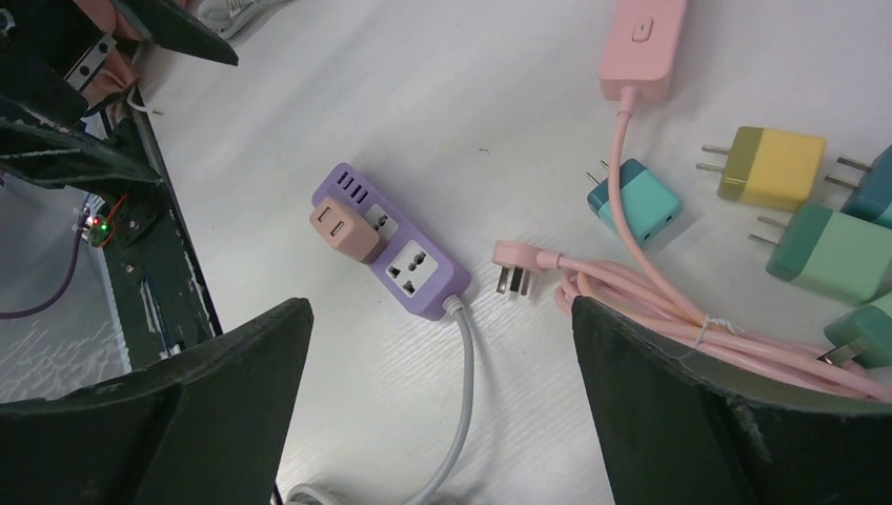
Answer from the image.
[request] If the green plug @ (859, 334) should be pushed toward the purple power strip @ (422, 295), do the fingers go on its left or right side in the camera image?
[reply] Right
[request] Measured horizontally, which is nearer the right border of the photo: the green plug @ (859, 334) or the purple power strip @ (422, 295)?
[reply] The green plug
